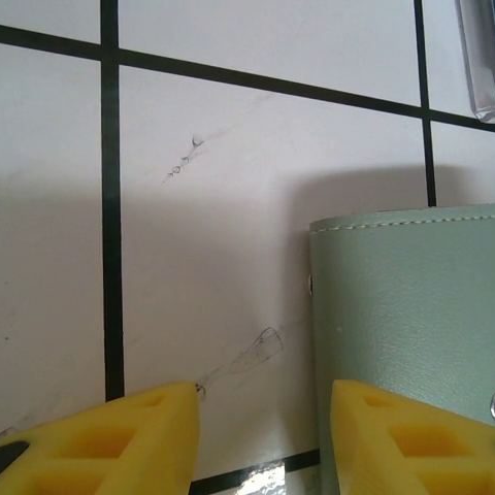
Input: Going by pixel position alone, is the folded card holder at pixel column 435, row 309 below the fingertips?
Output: no
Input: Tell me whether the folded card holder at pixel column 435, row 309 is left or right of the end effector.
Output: right
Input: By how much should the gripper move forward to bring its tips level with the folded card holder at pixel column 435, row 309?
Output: about 14mm
